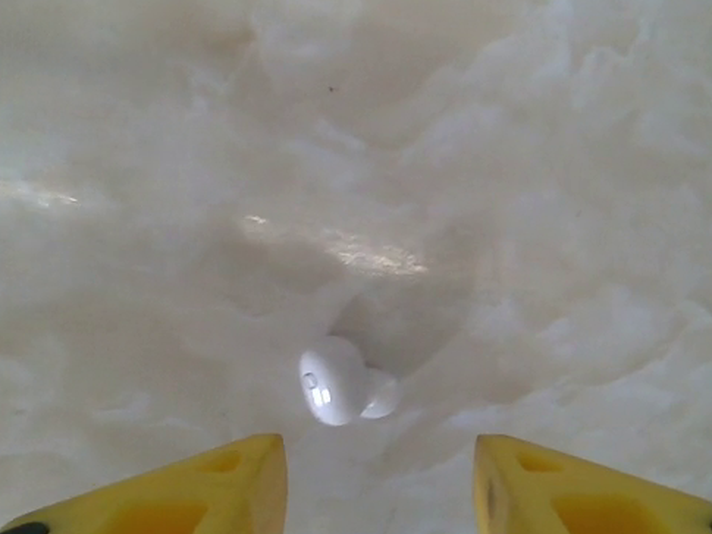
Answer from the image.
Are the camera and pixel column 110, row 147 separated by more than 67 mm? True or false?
true

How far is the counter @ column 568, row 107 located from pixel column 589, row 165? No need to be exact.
I get 17 mm.

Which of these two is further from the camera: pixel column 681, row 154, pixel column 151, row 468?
Pixel column 681, row 154 is the more distant one.

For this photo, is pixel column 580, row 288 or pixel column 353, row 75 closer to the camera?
Pixel column 353, row 75 sits closer.

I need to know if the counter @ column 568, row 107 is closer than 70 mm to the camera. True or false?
false

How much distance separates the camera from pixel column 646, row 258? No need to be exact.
169 mm from the camera.

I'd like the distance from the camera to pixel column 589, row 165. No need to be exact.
Its depth is about 159 mm.

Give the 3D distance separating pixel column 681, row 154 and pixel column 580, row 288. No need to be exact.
They're about 51 mm apart.

